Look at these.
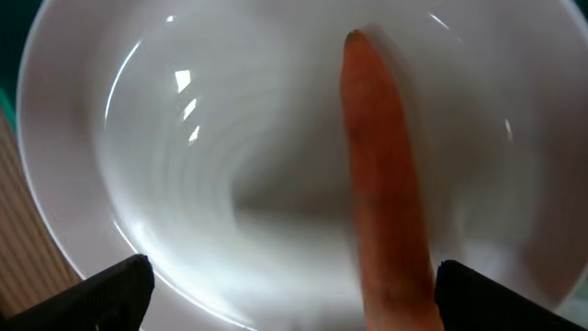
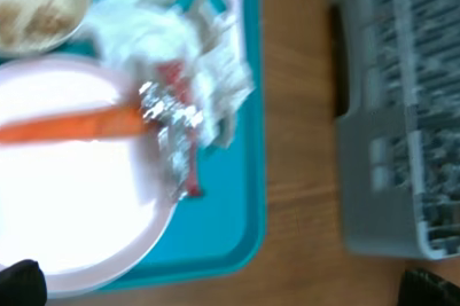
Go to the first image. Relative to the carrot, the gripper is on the left.
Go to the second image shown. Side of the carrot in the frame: left.
